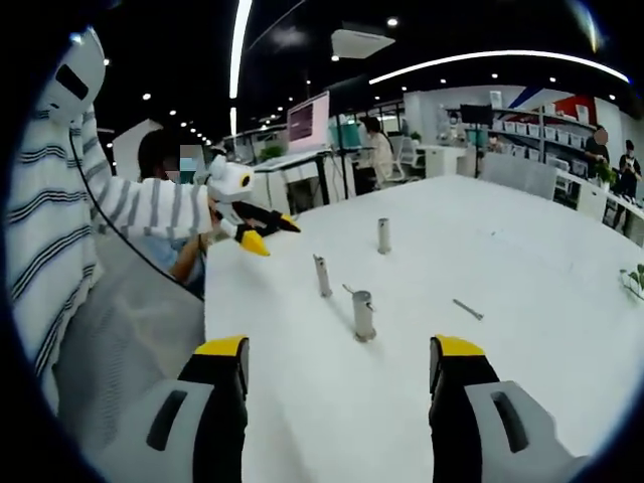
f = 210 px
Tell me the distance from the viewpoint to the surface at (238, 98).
3.84 m
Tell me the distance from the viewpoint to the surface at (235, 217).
0.31 m
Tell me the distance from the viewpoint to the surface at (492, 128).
3.33 m
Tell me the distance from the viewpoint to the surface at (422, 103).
4.30 m
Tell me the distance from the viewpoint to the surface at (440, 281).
0.29 m
